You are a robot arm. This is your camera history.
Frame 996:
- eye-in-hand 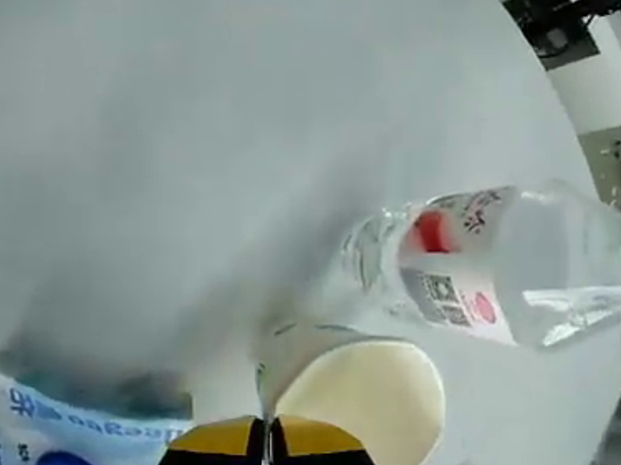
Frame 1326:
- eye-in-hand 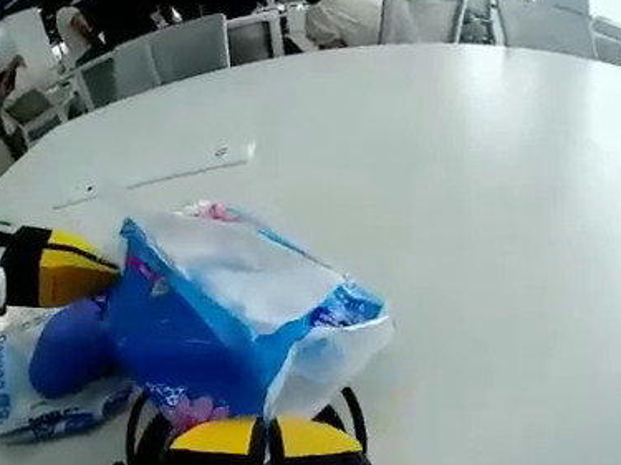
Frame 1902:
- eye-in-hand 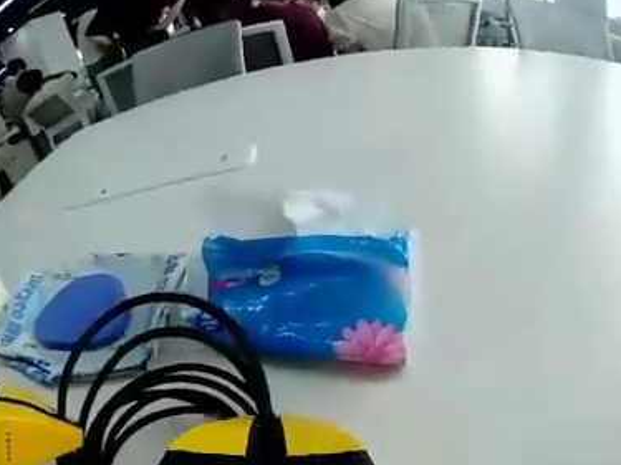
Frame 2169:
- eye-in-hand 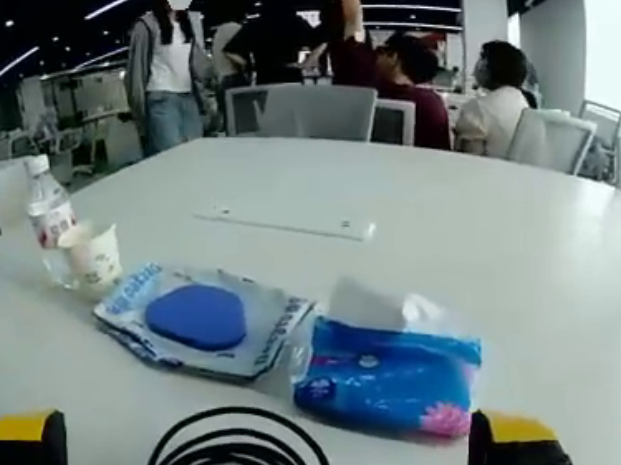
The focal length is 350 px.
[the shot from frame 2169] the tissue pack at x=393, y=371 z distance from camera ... 24 cm
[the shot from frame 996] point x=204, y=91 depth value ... 18 cm
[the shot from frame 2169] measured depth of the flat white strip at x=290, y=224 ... 54 cm
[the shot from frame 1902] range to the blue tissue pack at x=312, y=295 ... 20 cm
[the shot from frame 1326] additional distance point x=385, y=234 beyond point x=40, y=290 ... 13 cm
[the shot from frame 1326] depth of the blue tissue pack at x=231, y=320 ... 13 cm
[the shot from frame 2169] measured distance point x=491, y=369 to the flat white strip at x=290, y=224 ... 36 cm
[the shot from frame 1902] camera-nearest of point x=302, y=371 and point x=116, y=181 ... point x=302, y=371
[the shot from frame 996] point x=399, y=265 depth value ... 16 cm
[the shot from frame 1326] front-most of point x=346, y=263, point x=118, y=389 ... point x=118, y=389
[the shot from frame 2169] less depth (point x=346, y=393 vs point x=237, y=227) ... point x=346, y=393
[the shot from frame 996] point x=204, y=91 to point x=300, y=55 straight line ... 7 cm
